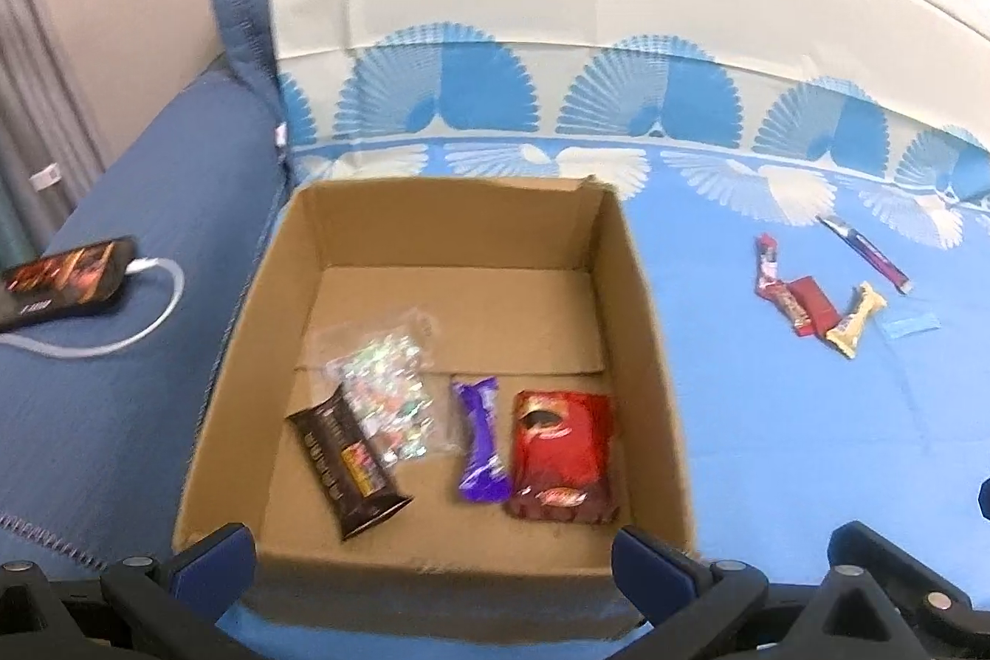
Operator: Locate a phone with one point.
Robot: x=54, y=282
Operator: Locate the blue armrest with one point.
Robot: x=83, y=404
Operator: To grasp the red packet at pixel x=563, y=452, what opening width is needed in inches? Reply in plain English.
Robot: The real width of the red packet at pixel x=563, y=452 is roughly 2.9 inches.
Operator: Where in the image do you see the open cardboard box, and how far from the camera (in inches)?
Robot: x=643, y=314, 14.0 inches
